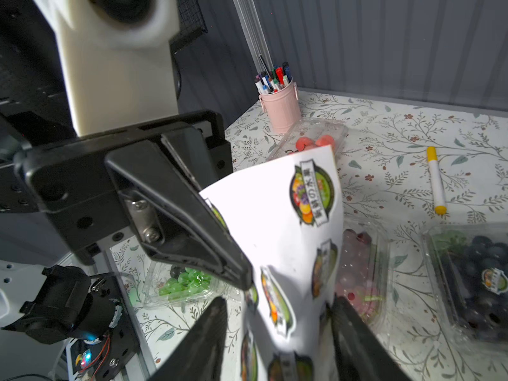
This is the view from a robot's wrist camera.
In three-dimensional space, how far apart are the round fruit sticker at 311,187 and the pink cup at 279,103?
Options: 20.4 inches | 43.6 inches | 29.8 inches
20.4 inches
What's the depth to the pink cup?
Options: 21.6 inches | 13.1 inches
21.6 inches
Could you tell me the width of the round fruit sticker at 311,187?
0.6 inches.
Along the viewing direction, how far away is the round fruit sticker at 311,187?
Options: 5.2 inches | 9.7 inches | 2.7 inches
2.7 inches
